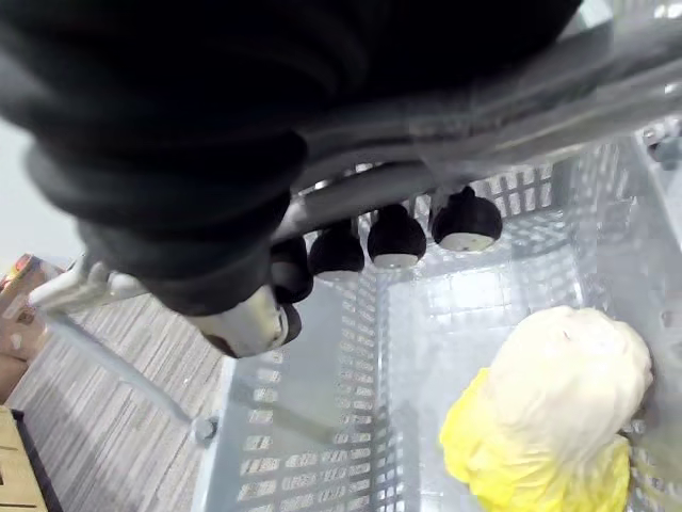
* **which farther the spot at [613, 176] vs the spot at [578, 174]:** the spot at [578, 174]
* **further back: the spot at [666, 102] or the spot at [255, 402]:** the spot at [255, 402]
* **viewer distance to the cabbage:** 18 cm
